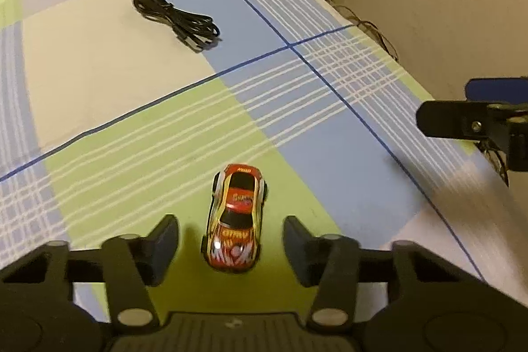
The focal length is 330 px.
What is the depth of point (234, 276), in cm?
18.0
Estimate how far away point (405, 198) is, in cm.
21.6
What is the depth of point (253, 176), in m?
0.194
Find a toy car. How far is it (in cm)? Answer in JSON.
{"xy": [236, 216], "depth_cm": 17.9}
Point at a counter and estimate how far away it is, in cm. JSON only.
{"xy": [331, 144], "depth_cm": 23.4}
